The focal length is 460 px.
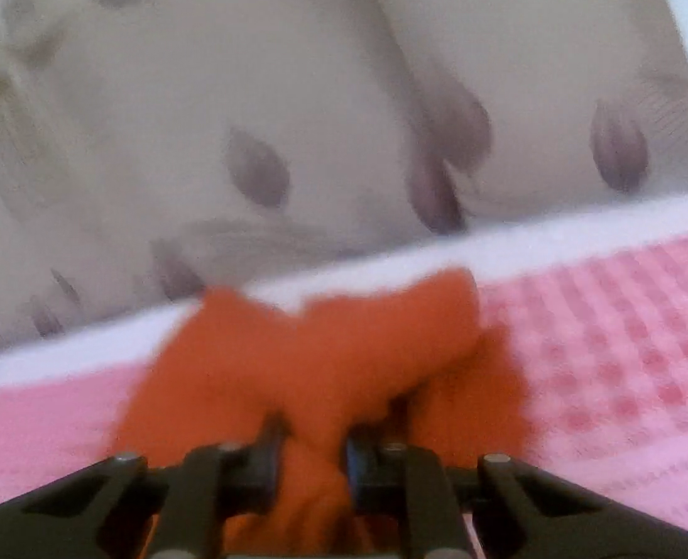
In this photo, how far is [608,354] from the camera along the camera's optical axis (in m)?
0.224

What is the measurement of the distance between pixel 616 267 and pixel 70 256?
1.767 feet

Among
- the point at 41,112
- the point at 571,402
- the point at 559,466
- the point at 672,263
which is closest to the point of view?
the point at 559,466

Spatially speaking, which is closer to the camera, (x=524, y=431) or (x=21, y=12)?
(x=524, y=431)

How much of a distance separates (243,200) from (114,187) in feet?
0.461

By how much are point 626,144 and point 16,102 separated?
575 mm

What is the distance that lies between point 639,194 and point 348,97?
0.269 m

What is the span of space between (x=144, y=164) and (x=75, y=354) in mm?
245

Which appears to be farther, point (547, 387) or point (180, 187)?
point (180, 187)

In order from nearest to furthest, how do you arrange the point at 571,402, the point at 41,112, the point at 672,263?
the point at 571,402 → the point at 672,263 → the point at 41,112

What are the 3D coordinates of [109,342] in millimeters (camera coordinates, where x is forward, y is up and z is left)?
(476, -68, 261)

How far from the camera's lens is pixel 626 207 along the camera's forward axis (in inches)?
13.57

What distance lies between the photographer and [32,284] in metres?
0.526

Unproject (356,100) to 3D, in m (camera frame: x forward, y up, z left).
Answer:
(0.365, 0.145, -0.012)

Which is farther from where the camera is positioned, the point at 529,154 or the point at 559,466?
the point at 529,154

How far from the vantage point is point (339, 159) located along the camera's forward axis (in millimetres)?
394

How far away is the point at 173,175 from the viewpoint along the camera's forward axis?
42.1 cm

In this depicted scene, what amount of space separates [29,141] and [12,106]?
44 millimetres

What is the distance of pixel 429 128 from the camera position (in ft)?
1.165

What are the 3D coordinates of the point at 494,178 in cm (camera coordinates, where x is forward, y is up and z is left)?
(35.1, 7.9, -11.8)

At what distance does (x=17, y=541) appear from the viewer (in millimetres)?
48

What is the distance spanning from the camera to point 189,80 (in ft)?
1.221

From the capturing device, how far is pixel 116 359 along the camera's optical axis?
1.428 feet
